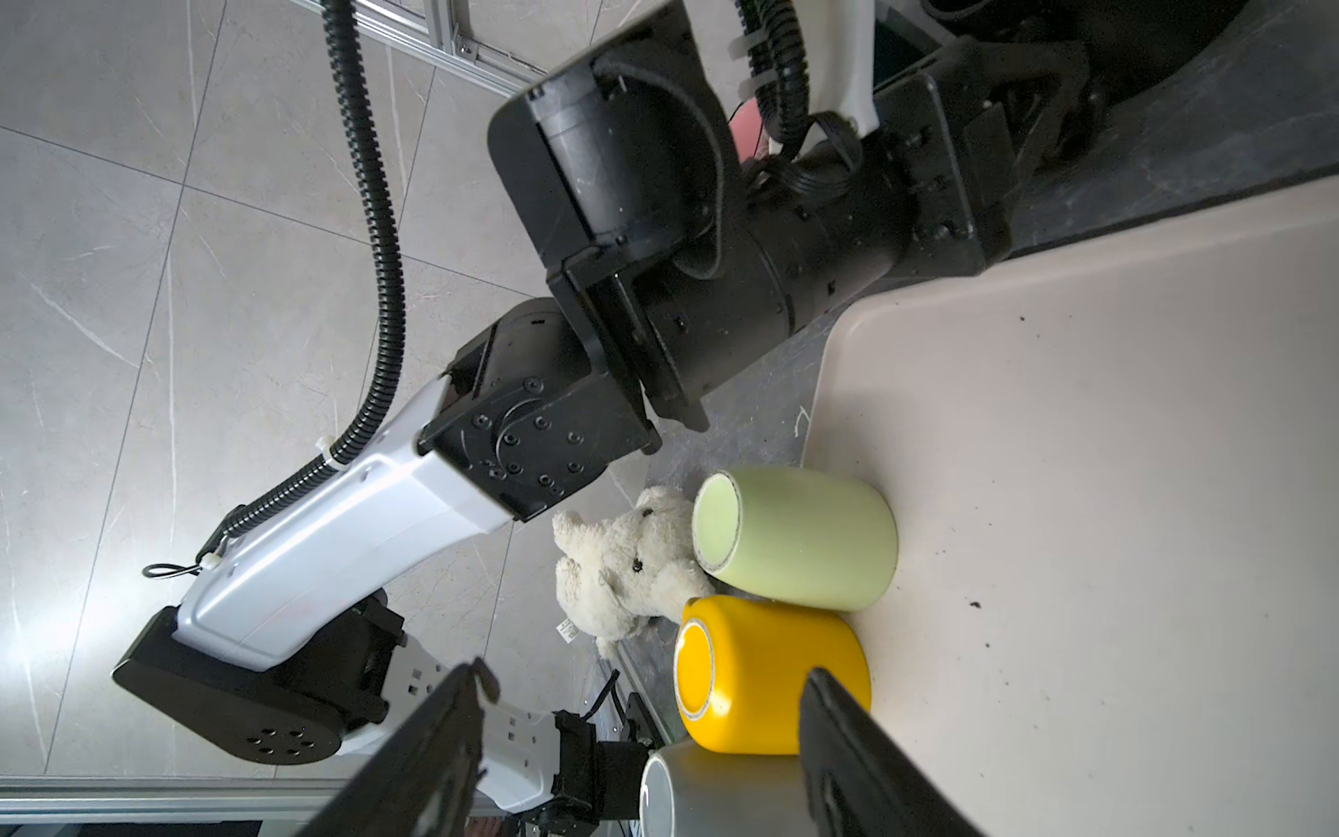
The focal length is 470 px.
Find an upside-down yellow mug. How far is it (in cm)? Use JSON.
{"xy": [768, 681], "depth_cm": 25.8}
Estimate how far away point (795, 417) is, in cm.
40.5
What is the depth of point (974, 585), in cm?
23.4
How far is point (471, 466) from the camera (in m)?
0.19
